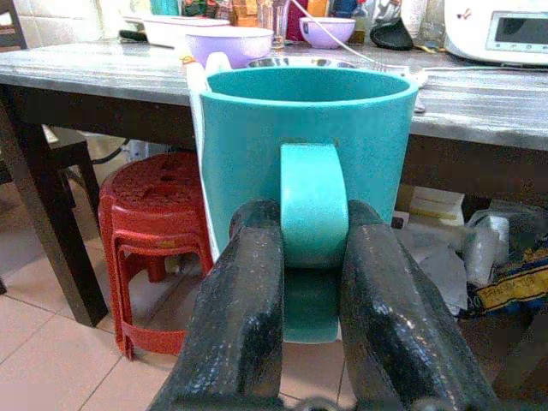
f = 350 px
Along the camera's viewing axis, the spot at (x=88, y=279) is 96.2 cm out.
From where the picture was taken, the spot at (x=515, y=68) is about 66.2 cm away.
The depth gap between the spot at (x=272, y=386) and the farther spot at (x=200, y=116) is 4.1 cm.
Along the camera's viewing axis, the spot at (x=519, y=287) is 83.7 cm out.
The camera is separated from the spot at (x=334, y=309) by 8.6 cm.
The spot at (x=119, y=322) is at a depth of 89.1 cm.
